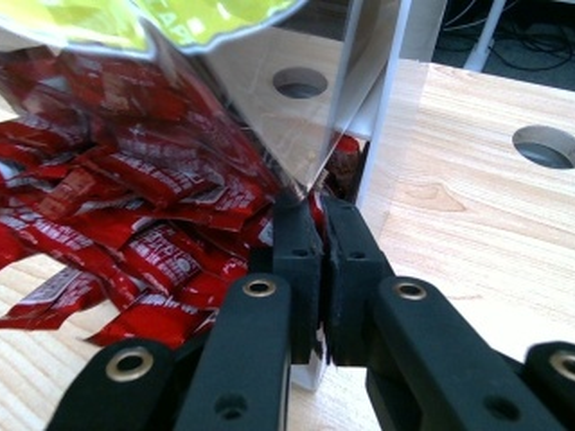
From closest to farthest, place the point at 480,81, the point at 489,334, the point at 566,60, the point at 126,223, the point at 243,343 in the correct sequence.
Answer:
the point at 243,343 < the point at 126,223 < the point at 489,334 < the point at 480,81 < the point at 566,60

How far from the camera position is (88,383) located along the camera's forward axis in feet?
0.174

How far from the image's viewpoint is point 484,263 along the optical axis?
0.228 meters

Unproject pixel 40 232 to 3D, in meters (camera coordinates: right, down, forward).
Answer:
(-0.082, 0.006, 0.127)

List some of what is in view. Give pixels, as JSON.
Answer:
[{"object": "clear plastic divider", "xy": [304, 115]}]

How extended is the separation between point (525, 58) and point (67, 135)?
1.846 metres

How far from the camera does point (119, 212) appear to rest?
4.65 inches

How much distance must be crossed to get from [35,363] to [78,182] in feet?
0.497

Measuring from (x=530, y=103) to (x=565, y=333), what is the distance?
8.16 inches

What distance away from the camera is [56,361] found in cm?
19.7

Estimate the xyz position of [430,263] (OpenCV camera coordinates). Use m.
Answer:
(0.083, 0.028, 0.229)

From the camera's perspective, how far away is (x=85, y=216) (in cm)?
11.2

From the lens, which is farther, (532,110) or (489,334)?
(532,110)

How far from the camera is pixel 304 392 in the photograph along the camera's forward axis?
7.26 inches

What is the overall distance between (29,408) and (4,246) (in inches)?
4.09

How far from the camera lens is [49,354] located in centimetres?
20.0

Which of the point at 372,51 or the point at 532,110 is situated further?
the point at 532,110

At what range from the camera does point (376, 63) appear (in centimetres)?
9.8
